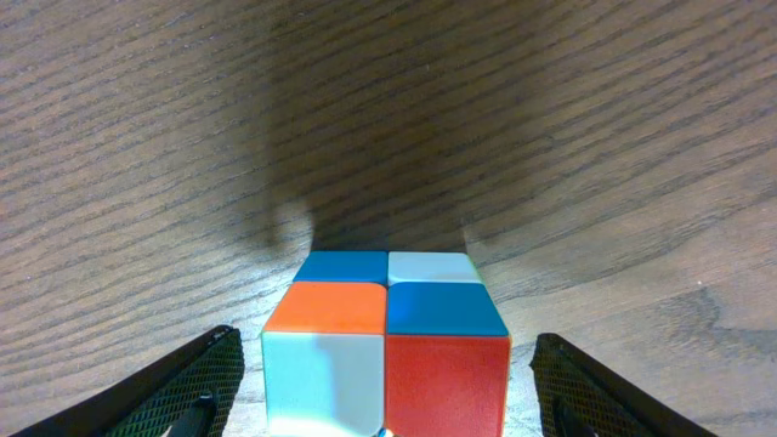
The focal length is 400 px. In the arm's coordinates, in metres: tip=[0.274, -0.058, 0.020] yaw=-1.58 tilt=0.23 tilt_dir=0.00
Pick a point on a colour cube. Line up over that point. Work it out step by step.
Colour cube: pixel (386, 358)
Where the gripper would land: (384, 361)
Gap right in the picture: about 0.001 m
Gap up in the picture: about 0.012 m
Picture right, in the arm's axes = (cos(yaw), sin(yaw)) = (cos(-1.58), sin(-1.58)) = (-0.009, -1.000)
Picture up, in the arm's axes = (-sin(yaw), cos(yaw)) = (1.000, -0.009)
Move = gap right * picture right + gap up * picture up = 0.001 * (-0.009, -1.000) + 0.012 * (1.000, -0.009) = (0.012, -0.001) m
New position = tip + move = (0.274, -0.058) + (0.012, -0.001) = (0.286, -0.059) m
Length of the move = sqrt(0.012^2 + (-0.001)^2) = 0.012 m
Lined up before the move (within 0.02 m)? 0.012 < 0.02, so yes
